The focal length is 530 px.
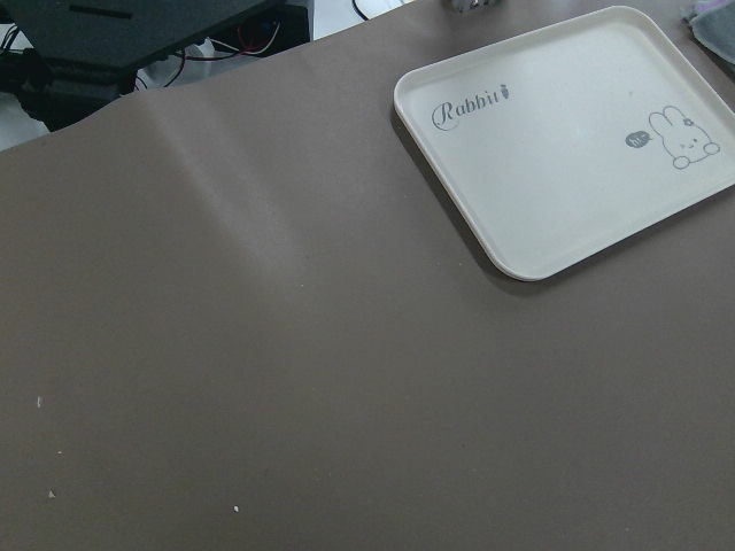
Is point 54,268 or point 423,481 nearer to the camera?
point 423,481

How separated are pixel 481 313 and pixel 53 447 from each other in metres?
0.31

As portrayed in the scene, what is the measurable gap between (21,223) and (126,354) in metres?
0.13

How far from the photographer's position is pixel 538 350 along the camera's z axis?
1.335ft

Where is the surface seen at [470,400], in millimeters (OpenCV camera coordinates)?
(74, 88, 386)

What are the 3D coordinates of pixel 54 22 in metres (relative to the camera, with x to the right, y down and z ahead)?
(-0.261, -0.213, 0.442)

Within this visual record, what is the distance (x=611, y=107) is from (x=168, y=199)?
41.2 centimetres

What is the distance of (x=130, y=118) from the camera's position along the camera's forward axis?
440mm

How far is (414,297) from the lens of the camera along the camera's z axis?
1.348 feet

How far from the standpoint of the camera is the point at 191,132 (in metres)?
0.44

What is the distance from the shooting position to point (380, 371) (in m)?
0.39

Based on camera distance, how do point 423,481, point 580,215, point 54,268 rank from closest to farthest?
point 423,481 < point 54,268 < point 580,215

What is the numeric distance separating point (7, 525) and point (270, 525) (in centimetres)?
15.8

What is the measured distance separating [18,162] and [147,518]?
0.939 ft

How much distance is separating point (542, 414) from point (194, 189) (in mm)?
316

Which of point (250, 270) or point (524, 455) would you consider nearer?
point (524, 455)

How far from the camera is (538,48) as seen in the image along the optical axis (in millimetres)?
526

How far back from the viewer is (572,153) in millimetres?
483

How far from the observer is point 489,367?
1.303 ft

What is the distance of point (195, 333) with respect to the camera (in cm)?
38.0

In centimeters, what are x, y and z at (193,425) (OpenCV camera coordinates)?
(-11.6, 9.8, 35.6)

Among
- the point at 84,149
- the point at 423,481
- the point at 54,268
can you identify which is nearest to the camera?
the point at 423,481

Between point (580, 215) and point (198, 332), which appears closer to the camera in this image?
point (198, 332)
